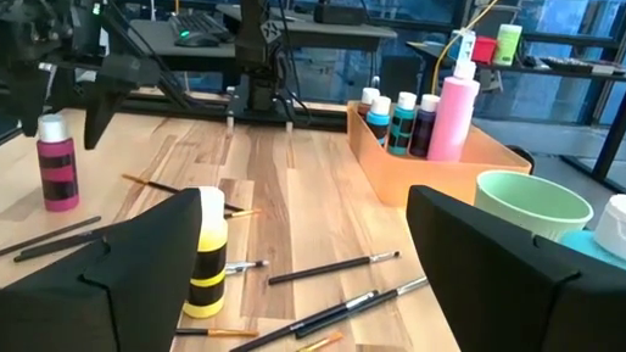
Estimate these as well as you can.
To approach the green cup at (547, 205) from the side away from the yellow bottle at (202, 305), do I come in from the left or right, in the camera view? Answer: Right.
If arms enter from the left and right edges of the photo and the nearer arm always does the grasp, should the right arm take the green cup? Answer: Yes.
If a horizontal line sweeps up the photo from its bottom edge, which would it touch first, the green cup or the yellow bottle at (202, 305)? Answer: The yellow bottle.
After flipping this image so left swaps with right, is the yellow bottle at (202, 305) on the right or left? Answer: Right.
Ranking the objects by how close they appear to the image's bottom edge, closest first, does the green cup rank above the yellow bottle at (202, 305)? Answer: No.
